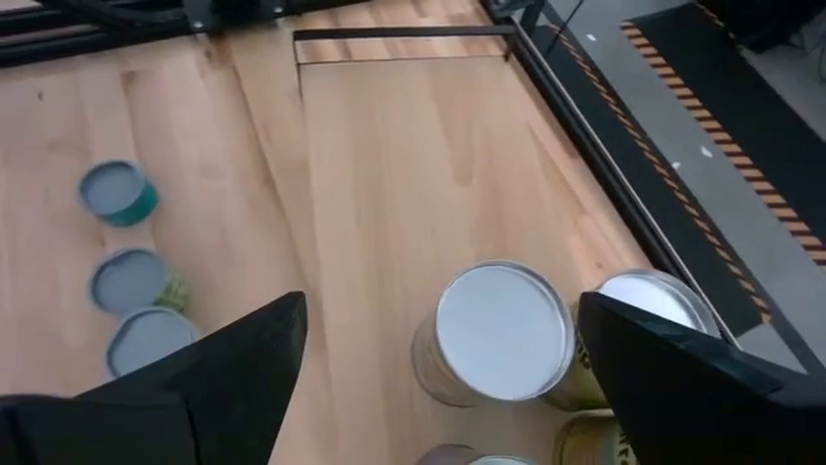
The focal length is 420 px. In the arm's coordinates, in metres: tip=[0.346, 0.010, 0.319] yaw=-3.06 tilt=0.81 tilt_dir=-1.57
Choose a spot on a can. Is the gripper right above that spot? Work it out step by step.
Can: pixel (492, 349)
Spot straight below the gripper: (402, 385)
Offset right in the image ≈ 0.037 m
Offset up in the image ≈ 0.007 m
Image right, in the arm's axes = (cos(yaw), sin(yaw)) = (cos(-3.06), sin(-3.06)) = (-0.997, -0.082)
Image up, in the arm's axes = (-sin(yaw), cos(yaw)) = (0.082, -0.997)
Move = offset right × image right + offset up × image up = 0.037 × (-0.997, -0.082) + 0.007 × (0.082, -0.997) = (-0.036, -0.010) m
Target = tip + move = (0.346, 0.010) + (-0.036, -0.010) = (0.310, 0.000) m
Distance to move = √((-0.036)² + (-0.010)²) = 0.037 m
Lined up (within 0.02 m)? 0.037 ≥ 0.02, so no
